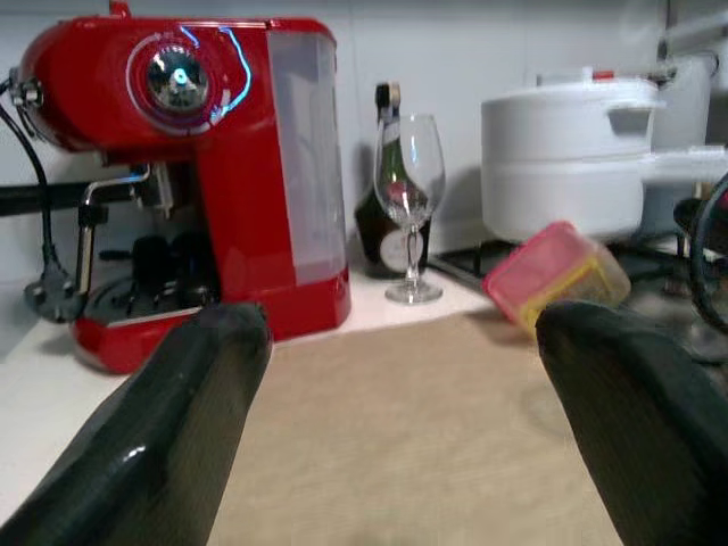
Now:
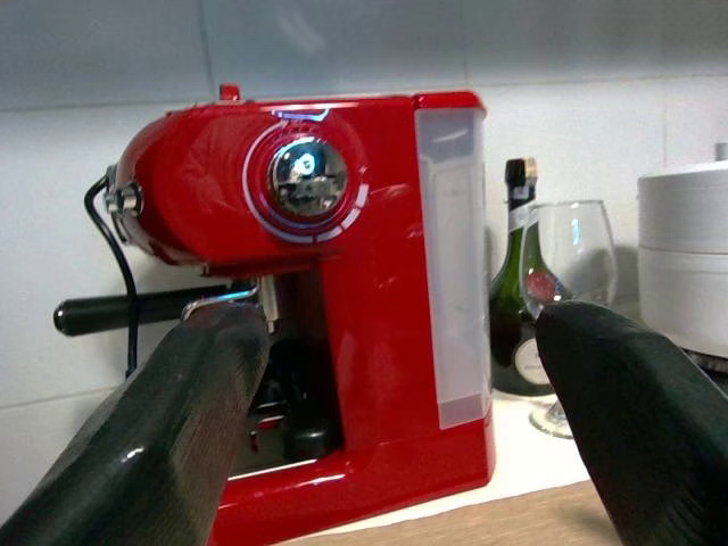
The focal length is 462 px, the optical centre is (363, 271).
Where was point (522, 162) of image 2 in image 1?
[387, 86]
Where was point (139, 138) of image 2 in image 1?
[36, 42]
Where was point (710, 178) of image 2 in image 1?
[524, 99]
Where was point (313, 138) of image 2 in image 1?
[182, 49]
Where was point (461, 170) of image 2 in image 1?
[308, 83]
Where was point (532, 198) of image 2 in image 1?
[397, 117]
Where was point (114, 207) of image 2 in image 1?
[18, 100]
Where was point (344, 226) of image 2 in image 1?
[212, 123]
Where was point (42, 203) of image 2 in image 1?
out of view
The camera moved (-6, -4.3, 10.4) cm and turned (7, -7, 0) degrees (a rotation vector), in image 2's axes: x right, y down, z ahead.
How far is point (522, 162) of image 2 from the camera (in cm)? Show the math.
Match in image 1: (387, 86)
Lens distortion: small
Without the rotation = (387, 86) rotated by (-7, 7, 0) degrees = (442, 147)
Disparity in x = 442 - 522 = -80 px
Pixels from centre = 442 - 363 = 79 px
Depth = (focal length * move right - pixels from centre * move ahead) / disparity = (462 * (-6) - 79 * 10.4) / (-80) = (-2772 - 821.6) / (-80) = -3593.6 / (-80) = 44.9 cm
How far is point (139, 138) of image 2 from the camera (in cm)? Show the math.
Match in image 1: (36, 42)
Lens distortion: small
Without the rotation = (36, 42) rotated by (-7, 7, 0) degrees = (127, 122)
Disparity in y = 122 - 138 = -16 px
Pixels from centre = 122 - 271 = -149 px
Depth = (focal length * move down - pixels from centre * move ahead) / disparity = (462 * (-4.3) - (-149) * 10.4) / (-16) = (-1986.6 - (-1549.6)) / (-16) = -437 / (-16) = 27.3 cm
